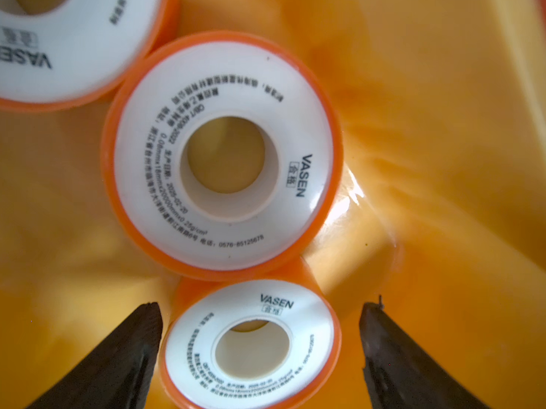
(1) Width across the orange sealing tape roll located at (220, 237), please.
Solution: 2.7 inches
(2) Find the distance between the orange sealing tape roll located at (220, 237) and the camera.
Solution: 3.1 inches
